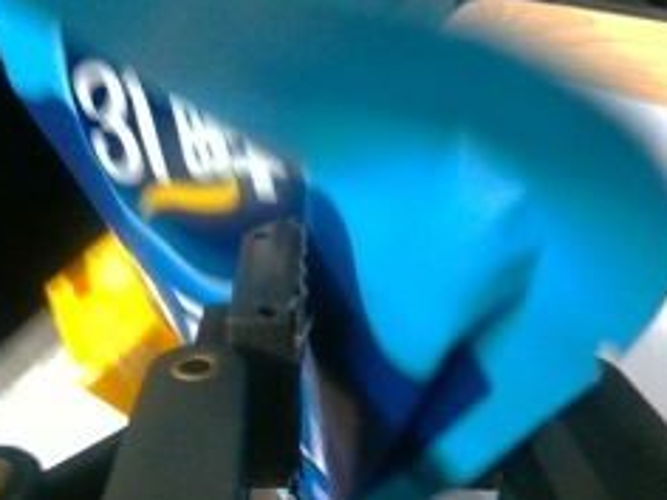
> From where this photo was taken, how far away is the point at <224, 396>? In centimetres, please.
About 6.8 cm.
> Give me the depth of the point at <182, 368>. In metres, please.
About 0.074 m.
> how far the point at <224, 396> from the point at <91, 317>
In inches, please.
About 7.7 in.
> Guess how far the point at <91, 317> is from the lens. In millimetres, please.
About 243 mm.
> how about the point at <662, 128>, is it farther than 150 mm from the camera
Yes.
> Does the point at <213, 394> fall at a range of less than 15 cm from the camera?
Yes.
